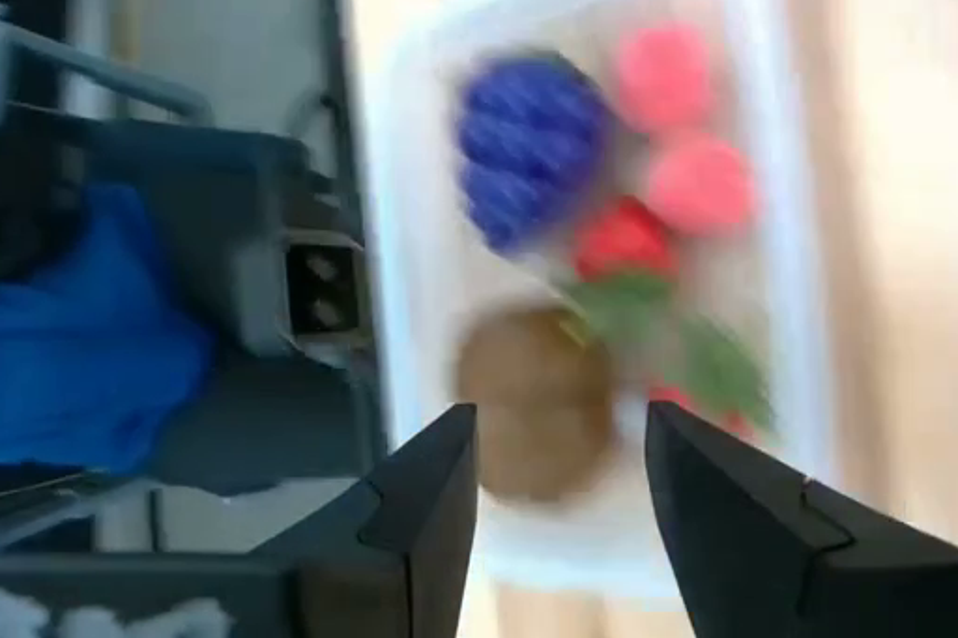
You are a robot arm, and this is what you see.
<question>How far must the fingertips go to be at the brown kiwi at [528, 388]?</question>
<answer>About 7.5 cm.</answer>
<question>Measure how far the red strawberry at [622, 236] is from the gripper's fingertips.</question>
<answer>Around 8.9 cm, I'd say.</answer>
